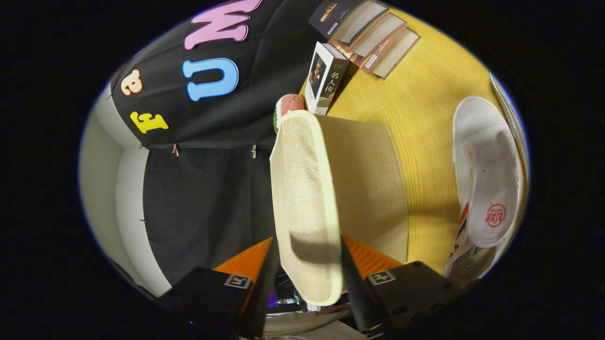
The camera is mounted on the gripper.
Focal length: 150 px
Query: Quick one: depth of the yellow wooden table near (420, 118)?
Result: 0.174 m
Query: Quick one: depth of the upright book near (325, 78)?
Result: 0.290 m
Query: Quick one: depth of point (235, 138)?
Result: 1.122 m
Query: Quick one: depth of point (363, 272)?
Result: 0.076 m
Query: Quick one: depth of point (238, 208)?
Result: 1.026 m
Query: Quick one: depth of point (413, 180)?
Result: 0.207 m
